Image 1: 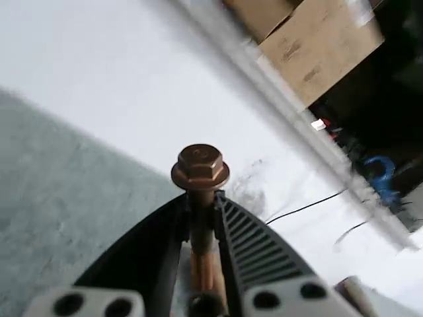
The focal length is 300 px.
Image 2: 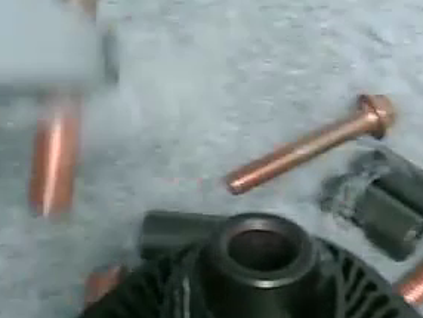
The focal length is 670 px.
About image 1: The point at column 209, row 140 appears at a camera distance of 55.2 cm.
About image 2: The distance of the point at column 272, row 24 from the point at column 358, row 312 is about 23.7 cm.
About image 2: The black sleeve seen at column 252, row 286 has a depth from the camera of 10.5 cm.
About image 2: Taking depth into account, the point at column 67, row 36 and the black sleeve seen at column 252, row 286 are 5.2 cm apart.
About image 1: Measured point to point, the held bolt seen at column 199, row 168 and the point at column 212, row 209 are 2.3 cm apart.
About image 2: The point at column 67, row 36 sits 11.6 cm from the camera.
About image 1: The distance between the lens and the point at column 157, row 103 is 47.4 cm.
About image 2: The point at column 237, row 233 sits 11.6 cm from the camera.
